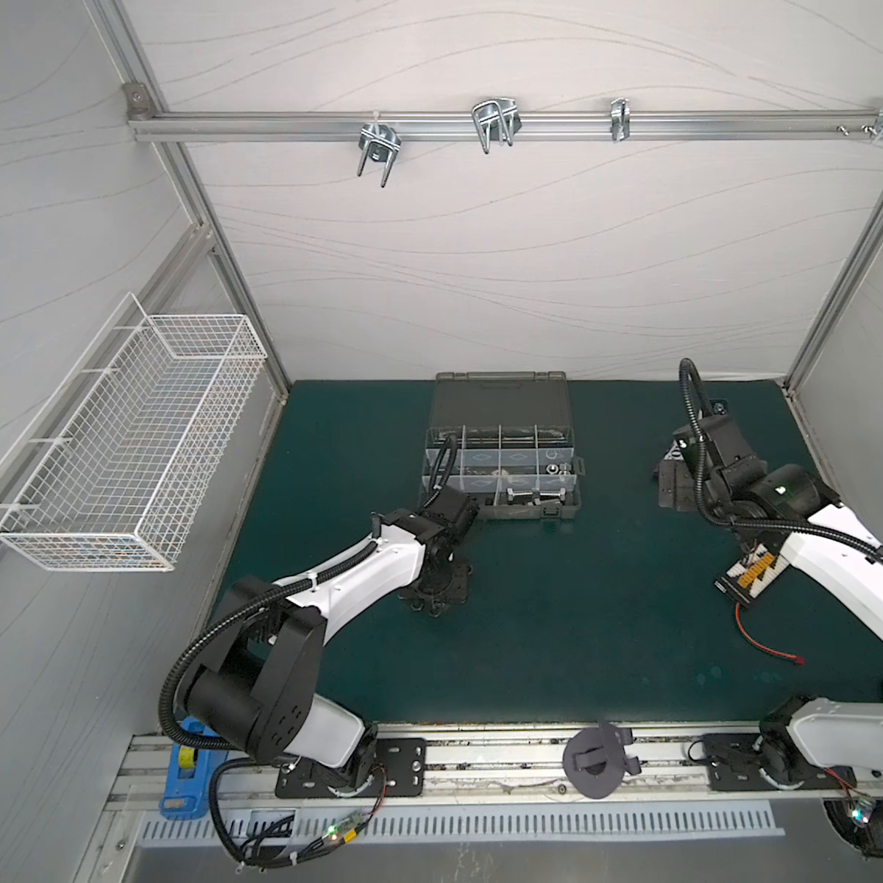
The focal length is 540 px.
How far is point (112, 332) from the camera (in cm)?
75.2
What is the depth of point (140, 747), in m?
0.78
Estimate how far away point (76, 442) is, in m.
0.65
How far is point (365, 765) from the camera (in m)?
0.67
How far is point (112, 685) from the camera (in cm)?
73.7
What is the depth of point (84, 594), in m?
0.69
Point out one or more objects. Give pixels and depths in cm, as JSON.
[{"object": "white wire basket", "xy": [115, 474], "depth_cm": 69.5}, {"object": "black round cap", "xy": [595, 760], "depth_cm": 74.0}]
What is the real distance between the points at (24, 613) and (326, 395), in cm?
69.7
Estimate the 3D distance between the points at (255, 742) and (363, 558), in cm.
17.7
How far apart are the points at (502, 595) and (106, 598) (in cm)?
56.4
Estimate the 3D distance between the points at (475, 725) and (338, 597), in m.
0.42
